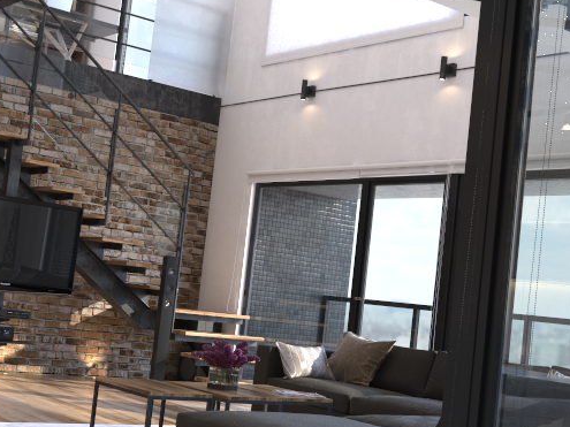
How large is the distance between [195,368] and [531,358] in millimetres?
7414

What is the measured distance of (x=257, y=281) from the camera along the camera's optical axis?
9.86 metres

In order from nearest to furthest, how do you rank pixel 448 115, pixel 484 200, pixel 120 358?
1. pixel 484 200
2. pixel 448 115
3. pixel 120 358

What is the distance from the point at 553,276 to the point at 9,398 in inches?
210

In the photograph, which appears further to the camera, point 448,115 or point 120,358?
point 120,358

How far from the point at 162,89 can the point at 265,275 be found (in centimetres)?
216

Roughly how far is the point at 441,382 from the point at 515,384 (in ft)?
13.9

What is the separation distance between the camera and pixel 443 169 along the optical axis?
805cm

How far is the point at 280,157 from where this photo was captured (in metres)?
9.74

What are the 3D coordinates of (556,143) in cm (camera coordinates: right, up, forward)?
(76, 20, 290)

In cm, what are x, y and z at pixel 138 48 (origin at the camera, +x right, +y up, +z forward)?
(-146, 164, 1013)

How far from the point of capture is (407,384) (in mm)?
7305

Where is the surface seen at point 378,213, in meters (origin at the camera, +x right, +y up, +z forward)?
(0.79, 0.00, 8.70)

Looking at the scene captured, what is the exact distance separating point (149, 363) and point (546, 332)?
301 inches

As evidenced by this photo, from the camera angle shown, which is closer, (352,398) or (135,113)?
(352,398)

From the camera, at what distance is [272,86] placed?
32.8ft

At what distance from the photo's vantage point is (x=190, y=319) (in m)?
9.45

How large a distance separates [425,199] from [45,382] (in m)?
3.57

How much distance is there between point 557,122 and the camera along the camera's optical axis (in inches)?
114

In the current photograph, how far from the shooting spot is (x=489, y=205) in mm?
3005

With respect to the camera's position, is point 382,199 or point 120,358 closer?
point 382,199

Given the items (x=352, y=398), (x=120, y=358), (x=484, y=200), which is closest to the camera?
(x=484, y=200)

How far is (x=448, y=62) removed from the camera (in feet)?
26.9
